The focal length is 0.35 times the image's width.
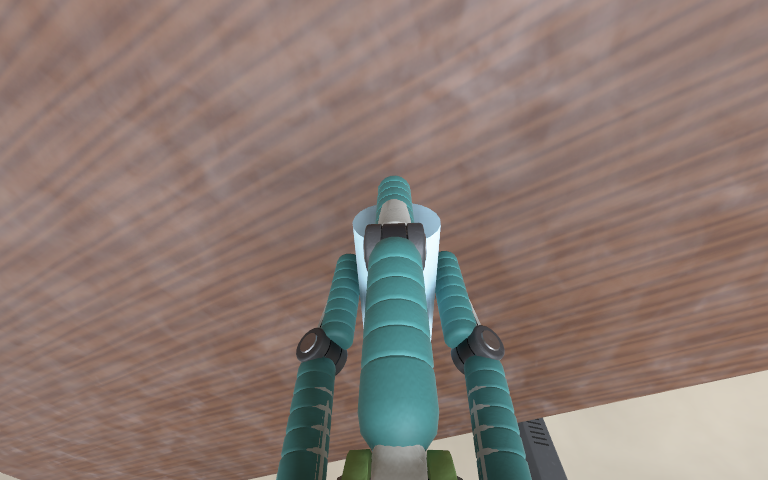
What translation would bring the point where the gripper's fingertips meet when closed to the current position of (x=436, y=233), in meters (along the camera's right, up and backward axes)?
(0.015, 0.010, 0.022)

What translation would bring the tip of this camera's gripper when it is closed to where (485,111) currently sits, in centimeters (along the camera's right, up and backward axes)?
(7.1, 10.5, -8.7)

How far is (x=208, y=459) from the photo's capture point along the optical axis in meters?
0.577

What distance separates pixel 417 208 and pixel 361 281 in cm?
4.0

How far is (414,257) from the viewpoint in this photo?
0.069 metres

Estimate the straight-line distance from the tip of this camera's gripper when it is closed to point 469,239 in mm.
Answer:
166

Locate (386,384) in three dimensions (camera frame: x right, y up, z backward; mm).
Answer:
(0, -23, -46)

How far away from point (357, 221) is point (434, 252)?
34 millimetres

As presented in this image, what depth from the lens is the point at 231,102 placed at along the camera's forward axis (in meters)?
0.224

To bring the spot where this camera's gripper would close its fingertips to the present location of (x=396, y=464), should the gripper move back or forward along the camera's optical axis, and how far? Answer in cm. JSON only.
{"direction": "back", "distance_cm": 9.2}

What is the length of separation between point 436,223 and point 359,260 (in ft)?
0.114

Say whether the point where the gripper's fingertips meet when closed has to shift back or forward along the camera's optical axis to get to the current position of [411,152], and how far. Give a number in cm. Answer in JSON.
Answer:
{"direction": "forward", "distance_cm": 10.5}

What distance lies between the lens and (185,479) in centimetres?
63.8

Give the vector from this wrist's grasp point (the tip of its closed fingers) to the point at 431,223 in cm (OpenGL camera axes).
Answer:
(1.3, 1.4, 1.7)

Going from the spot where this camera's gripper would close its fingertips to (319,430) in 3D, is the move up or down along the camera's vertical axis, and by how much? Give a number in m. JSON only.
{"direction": "down", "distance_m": 0.051}

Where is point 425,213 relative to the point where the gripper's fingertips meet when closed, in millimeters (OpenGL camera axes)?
(12, 18, 9)

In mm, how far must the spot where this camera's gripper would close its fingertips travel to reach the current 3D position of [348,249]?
165

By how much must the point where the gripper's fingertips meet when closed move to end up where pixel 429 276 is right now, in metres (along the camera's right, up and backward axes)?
(0.013, -0.008, 0.014)

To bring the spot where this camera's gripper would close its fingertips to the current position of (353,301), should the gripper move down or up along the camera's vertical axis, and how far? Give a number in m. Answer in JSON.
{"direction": "down", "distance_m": 0.020}

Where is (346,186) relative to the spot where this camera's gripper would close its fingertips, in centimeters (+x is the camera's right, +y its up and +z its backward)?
(-3.9, 5.5, -12.4)
